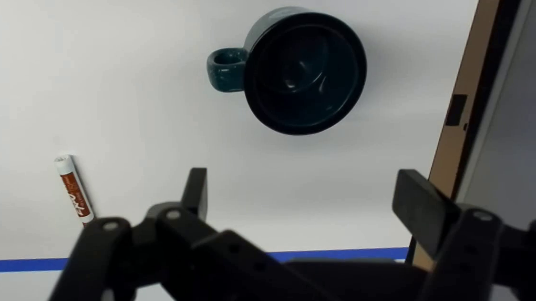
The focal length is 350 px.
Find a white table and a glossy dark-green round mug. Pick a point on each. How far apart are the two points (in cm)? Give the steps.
White table: pixel (35, 74), depth ≈ 37.0 cm
Glossy dark-green round mug: pixel (304, 74), depth ≈ 34.5 cm
Offset across the image ≈ 27.9 cm
Depth offset = 37.0 - 34.5 = 2.5 cm
Straight-line distance = sqrt(offset across the image^2 + depth offset^2) = sqrt(27.9^2 + 2.5^2) = 28.0 cm
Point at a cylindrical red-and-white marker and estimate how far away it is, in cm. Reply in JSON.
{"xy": [75, 192], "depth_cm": 43.5}
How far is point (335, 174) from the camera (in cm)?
44.3
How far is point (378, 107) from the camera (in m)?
0.401
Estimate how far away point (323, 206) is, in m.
0.467
